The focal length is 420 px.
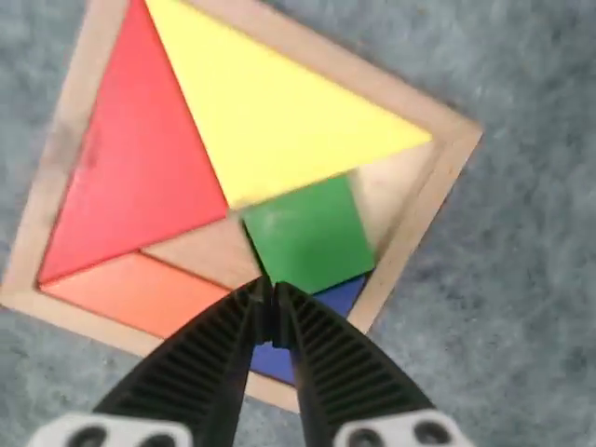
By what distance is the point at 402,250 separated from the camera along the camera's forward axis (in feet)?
0.48

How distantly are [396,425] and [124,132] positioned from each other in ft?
0.36

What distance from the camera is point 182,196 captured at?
13.4 centimetres

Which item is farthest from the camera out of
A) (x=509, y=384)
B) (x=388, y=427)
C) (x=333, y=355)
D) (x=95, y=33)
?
(x=509, y=384)

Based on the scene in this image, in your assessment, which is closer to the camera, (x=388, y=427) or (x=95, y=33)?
(x=388, y=427)

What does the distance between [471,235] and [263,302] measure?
8.3cm

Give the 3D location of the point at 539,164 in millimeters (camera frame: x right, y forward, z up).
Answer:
(81, 147, 21)

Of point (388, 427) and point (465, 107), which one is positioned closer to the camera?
point (388, 427)

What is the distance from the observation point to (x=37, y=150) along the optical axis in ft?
0.45

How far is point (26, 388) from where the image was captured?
0.521 feet

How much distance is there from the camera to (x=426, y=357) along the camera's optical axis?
0.17 metres

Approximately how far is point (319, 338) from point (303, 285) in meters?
0.04

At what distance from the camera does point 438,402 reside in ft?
0.56

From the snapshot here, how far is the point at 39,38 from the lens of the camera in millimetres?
129

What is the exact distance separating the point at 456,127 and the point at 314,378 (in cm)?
9.2

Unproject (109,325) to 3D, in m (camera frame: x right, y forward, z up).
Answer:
(-0.068, 0.146, -0.035)

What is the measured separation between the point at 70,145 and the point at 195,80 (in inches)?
1.71

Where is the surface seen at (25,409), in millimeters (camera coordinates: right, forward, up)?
(-108, 161, -71)

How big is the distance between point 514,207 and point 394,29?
74mm

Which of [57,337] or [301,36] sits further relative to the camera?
[57,337]

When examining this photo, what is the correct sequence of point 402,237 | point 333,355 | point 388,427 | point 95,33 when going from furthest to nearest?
point 402,237 → point 95,33 → point 333,355 → point 388,427

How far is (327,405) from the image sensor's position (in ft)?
0.28

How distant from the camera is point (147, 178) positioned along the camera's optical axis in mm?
132
